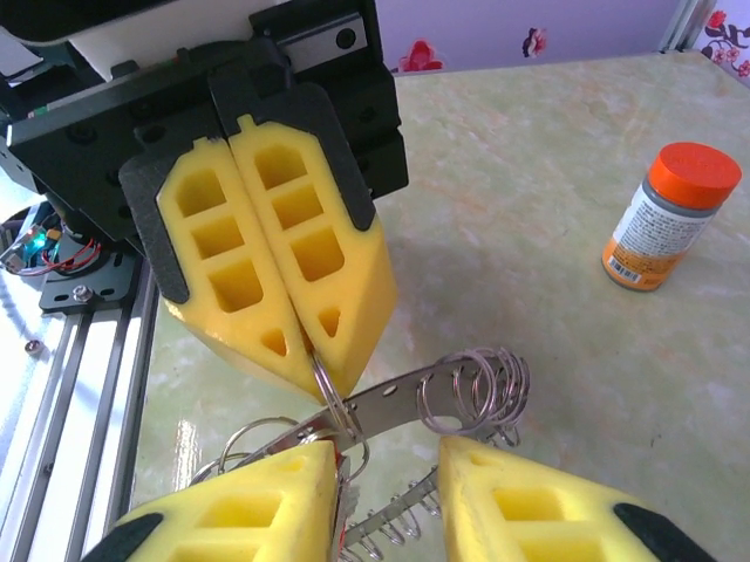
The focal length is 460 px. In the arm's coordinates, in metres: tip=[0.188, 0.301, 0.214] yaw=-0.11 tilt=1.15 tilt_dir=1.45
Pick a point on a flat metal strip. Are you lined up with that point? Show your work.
Flat metal strip: pixel (381, 402)
Where the gripper would land, going straight down: below the picture
Offset right in the picture ~ -0.001 m
Offset up in the picture ~ 0.017 m
Picture right, in the arm's axes = (cos(yaw), sin(yaw)) = (cos(-0.11), sin(-0.11)) = (0.994, -0.110)
Picture up, in the arm's axes = (-sin(yaw), cos(yaw)) = (0.110, 0.994)
Move = offset right * picture right + offset up * picture up = -0.001 * (0.994, -0.110) + 0.017 * (0.110, 0.994) = (0.001, 0.017) m
Goal = tip + move = (0.188, 0.301) + (0.001, 0.017) = (0.189, 0.318) m
Length of the move = sqrt(0.001**2 + 0.017**2) = 0.017 m
Lined up (within 0.02 m)? 0.017 < 0.02, so yes
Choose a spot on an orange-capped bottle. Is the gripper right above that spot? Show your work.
Orange-capped bottle: pixel (668, 224)
Where the gripper would land, going straight down: below the picture
Offset right in the picture ~ 0.204 m
Offset up in the picture ~ 0.203 m
Picture right, in the arm's axes = (cos(yaw), sin(yaw)) = (cos(-0.11), sin(-0.11)) = (0.994, -0.110)
Picture up, in the arm's axes = (-sin(yaw), cos(yaw)) = (0.110, 0.994)
Move = offset right * picture right + offset up * picture up = 0.204 * (0.994, -0.110) + 0.203 * (0.110, 0.994) = (0.225, 0.179) m
Goal = tip + move = (0.188, 0.301) + (0.225, 0.179) = (0.413, 0.480) m
Length of the move = sqrt(0.225**2 + 0.179**2) = 0.288 m
Lined up (within 0.02 m)? 0.288 >= 0.02, so no
